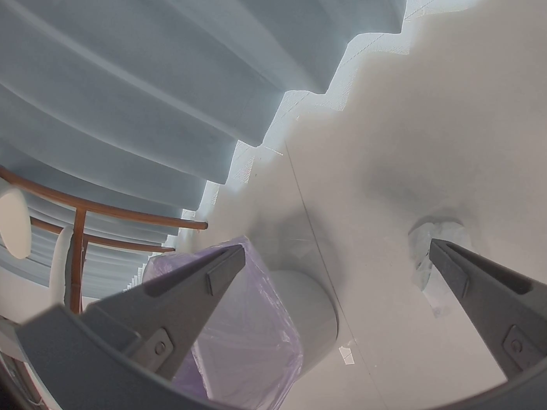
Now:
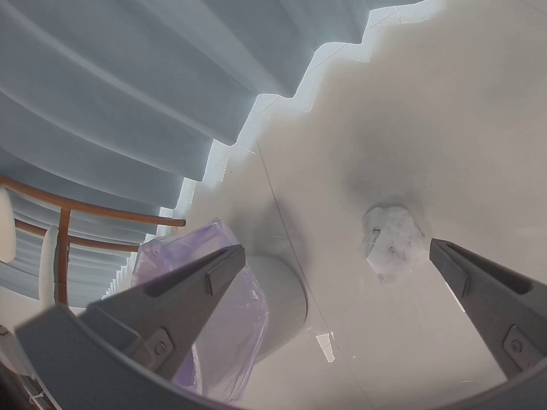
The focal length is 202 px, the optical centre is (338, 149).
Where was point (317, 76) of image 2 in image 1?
[351, 70]
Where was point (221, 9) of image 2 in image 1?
out of view
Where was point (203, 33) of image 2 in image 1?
[225, 22]
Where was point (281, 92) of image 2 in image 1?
[311, 88]
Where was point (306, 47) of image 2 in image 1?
[339, 38]
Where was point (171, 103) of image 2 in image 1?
[190, 101]
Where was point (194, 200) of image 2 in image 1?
[217, 202]
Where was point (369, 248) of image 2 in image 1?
[424, 274]
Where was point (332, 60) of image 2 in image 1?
[367, 52]
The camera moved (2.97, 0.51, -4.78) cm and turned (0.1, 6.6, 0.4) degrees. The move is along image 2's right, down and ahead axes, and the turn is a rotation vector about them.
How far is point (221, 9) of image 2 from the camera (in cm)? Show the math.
Same point in image 1: out of view, so can't triangulate
Depth ≈ 26.7 cm
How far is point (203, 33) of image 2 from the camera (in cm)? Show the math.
Same point in image 1: (225, 22)
Lens distortion: too large to triangulate
Depth ≈ 31.1 cm
